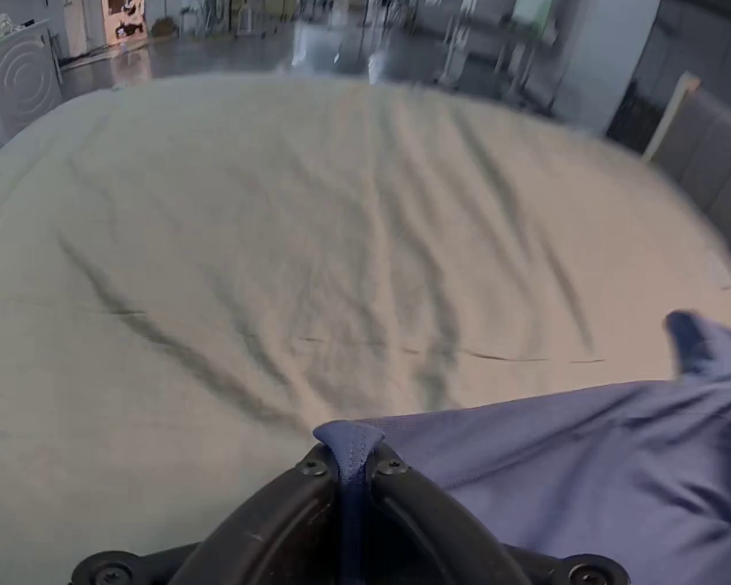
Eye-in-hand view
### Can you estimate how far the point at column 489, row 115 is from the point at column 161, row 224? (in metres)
About 0.707 metres.

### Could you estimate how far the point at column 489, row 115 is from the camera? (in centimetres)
66.2 centimetres, roughly.

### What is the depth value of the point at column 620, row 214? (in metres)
I'd say 0.478 metres.

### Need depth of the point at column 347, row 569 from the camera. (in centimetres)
I'd say 7.8 centimetres.

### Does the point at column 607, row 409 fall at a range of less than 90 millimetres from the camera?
no

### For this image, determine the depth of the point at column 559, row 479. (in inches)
Maybe 7.1 inches.

